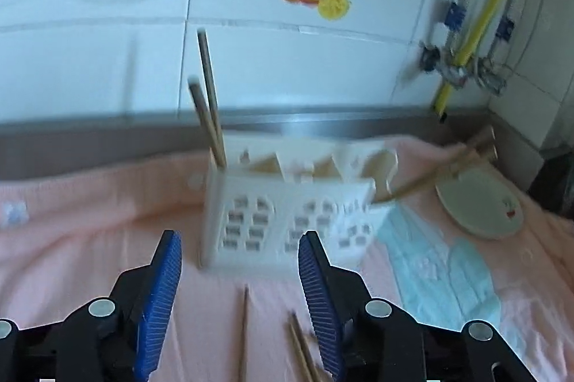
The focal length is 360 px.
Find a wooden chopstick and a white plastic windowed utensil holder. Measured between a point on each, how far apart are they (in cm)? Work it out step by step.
Wooden chopstick: pixel (241, 364), depth ≈ 28.1 cm
White plastic windowed utensil holder: pixel (279, 188), depth ≈ 29.5 cm
Gap across the image ≈ 16.7 cm
Depth gap = 29.5 - 28.1 = 1.4 cm
Distance = sqrt(gap across the image^2 + depth gap^2) = sqrt(16.7^2 + 1.4^2) = 16.8 cm
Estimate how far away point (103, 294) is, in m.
0.314
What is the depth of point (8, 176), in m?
0.348
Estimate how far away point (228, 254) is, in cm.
34.5
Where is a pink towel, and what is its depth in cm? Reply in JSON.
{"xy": [42, 247], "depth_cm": 33.5}
